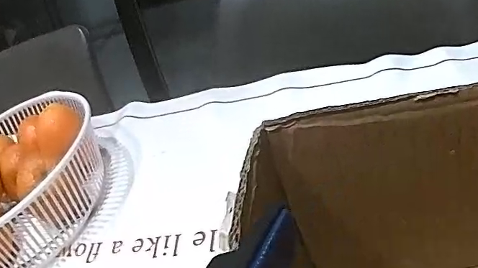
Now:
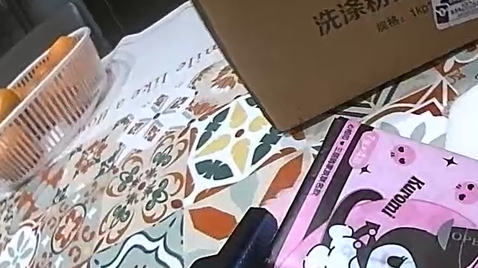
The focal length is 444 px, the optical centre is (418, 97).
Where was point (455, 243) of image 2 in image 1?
out of view
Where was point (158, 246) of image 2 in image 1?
out of view
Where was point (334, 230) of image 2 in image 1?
out of view
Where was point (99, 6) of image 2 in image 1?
out of view
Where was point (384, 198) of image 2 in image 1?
out of view
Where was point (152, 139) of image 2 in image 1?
out of view
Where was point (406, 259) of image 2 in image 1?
out of view
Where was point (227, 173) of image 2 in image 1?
out of view
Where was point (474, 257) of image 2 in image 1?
out of view
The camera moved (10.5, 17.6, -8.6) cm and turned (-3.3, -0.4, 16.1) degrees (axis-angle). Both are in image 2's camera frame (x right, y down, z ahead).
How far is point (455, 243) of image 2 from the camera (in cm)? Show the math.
In image 1: out of view, so can't triangulate
Depth by eye ≈ 10.1 cm
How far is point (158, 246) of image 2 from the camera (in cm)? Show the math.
In image 1: out of view, so can't triangulate
Depth by eye ≈ 21.8 cm
